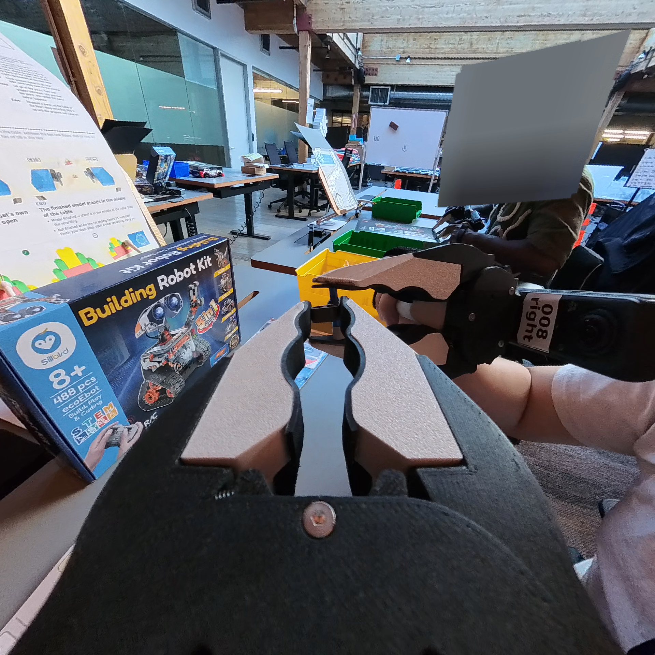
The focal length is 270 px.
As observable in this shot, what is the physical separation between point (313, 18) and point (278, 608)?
24.298 feet

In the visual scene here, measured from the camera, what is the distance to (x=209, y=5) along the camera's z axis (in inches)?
180.14

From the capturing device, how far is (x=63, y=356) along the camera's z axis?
273mm

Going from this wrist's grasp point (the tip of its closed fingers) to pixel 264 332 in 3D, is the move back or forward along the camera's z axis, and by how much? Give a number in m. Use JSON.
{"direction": "back", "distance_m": 0.045}

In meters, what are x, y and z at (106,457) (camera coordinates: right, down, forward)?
(-0.278, 0.164, 0.346)

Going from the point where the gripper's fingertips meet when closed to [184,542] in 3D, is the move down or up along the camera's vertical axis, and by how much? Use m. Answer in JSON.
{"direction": "down", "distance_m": 0.051}

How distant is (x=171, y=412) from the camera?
75 millimetres

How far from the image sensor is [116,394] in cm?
33.7

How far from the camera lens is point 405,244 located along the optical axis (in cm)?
102.8

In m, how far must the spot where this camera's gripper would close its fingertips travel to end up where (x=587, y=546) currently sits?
1.413

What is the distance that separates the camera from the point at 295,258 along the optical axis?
106.4cm

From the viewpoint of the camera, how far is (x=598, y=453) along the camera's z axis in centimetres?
123.8

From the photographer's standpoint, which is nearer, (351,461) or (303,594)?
(303,594)

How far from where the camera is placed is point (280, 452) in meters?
0.071

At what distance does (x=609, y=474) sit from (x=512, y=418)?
1.307 metres

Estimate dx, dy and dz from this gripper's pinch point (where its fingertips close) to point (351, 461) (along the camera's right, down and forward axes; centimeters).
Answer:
(3.4, 19.8, 22.5)

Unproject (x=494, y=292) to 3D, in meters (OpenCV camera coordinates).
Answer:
(0.120, -0.025, 0.197)

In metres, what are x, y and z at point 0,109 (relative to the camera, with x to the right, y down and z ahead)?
(-0.380, -0.253, 0.319)

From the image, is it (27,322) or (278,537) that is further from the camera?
(27,322)

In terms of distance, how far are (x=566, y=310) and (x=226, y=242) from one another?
453 mm

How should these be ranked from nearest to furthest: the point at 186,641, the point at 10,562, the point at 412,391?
the point at 186,641, the point at 412,391, the point at 10,562

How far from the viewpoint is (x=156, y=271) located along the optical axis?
34.9 cm

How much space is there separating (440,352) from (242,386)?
5.98 inches

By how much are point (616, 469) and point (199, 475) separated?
5.875 feet

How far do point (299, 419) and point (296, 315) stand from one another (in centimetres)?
5.2

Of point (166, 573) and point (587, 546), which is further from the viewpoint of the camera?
point (587, 546)

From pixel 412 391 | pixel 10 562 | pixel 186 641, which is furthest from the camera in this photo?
pixel 10 562
